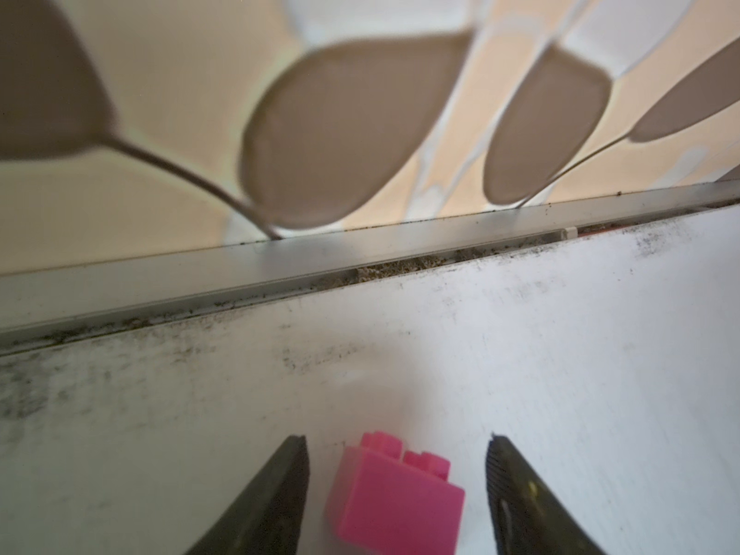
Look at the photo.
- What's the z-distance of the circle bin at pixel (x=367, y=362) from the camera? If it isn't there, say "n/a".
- n/a
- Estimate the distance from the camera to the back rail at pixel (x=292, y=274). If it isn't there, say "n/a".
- 0.141 m
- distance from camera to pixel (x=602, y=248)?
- 0.190 m
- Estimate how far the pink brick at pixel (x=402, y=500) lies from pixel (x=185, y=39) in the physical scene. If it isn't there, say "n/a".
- 0.123 m
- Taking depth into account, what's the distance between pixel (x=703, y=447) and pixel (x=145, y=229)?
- 0.280 m
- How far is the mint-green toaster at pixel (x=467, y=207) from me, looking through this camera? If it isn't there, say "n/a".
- n/a
